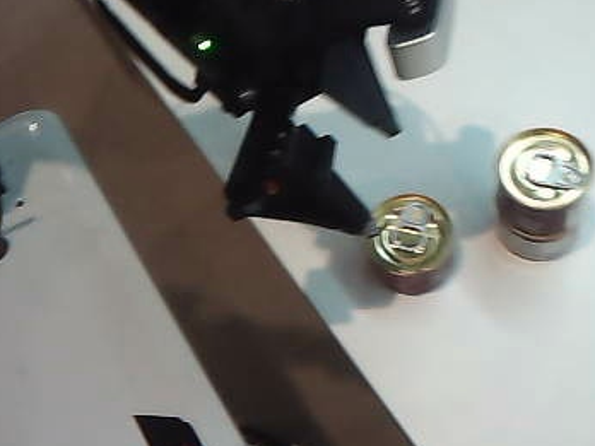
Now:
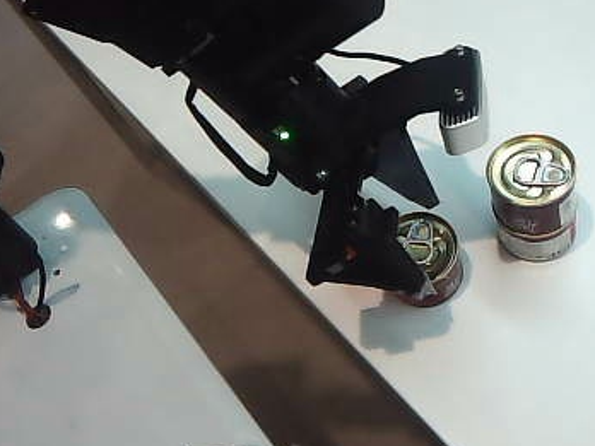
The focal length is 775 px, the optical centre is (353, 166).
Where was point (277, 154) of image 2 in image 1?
moved
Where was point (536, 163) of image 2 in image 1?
[550, 161]
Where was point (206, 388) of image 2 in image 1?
[166, 352]
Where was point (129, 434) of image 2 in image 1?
[80, 391]
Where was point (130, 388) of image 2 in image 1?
[86, 341]
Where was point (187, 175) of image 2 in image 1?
[168, 114]
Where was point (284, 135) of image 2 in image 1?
moved
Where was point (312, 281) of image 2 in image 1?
moved
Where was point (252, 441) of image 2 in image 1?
[210, 415]
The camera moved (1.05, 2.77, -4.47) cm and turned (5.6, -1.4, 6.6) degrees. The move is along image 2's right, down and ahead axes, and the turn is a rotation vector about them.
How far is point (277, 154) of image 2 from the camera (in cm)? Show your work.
Same point in image 1: it moved, so can't triangulate
Depth by eye: about 44.6 cm
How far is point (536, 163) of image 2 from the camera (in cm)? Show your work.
Same point in image 1: (550, 161)
Lens distortion: small
Without the rotation = (550, 161) rotated by (-5.6, 1.4, -6.6) degrees = (573, 213)
Disparity in y = 213 - 163 = 50 px
Pixels from centre = 213 - 166 = 47 px
Depth = (focal length * move down - pixels from centre * move ahead) / disparity = (775 * 2.77 - 47 * (-4.47)) / 50 = (2146.75 - (-210.09)) / 50 = 2356.84 / 50 = 47.1 cm
